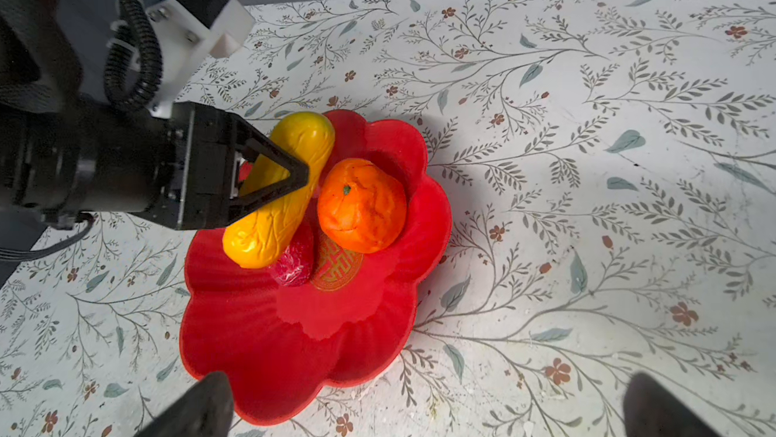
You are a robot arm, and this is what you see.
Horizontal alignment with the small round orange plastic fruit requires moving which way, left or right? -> left
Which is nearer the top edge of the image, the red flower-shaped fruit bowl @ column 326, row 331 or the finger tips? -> the red flower-shaped fruit bowl @ column 326, row 331
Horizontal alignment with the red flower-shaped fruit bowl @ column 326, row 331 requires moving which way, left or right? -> left
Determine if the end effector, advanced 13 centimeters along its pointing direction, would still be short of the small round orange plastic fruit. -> yes
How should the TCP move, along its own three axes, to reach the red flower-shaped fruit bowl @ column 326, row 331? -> 8.4 centimeters to the left; 17.8 centimeters down; 18.1 centimeters forward
